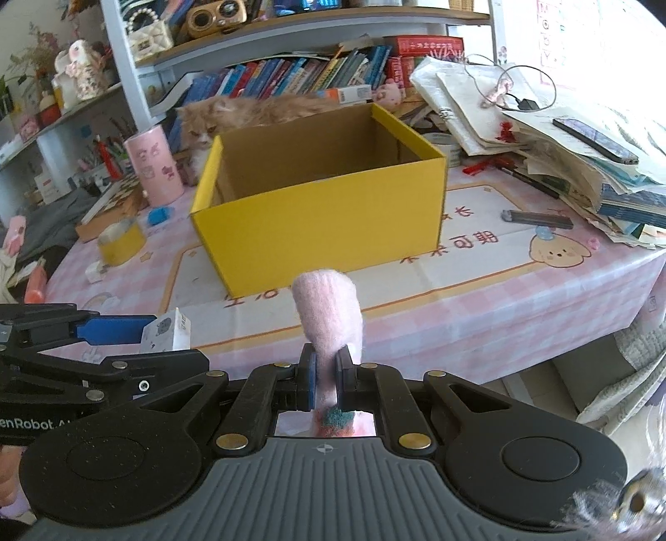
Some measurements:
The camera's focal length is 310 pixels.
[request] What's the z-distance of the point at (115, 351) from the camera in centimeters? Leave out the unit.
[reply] 29.5
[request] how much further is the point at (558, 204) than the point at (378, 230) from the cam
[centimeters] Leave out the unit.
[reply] 7.5
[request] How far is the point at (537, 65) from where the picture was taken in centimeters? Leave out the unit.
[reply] 81.7
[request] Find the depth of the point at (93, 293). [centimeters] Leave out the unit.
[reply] 39.1
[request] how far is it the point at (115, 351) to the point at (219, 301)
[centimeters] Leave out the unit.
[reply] 14.3
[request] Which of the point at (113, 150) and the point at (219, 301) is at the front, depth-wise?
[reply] point at (219, 301)
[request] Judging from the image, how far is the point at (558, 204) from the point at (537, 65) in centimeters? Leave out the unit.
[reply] 101.3
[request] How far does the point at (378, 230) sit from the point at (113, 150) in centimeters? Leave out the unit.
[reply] 94.0
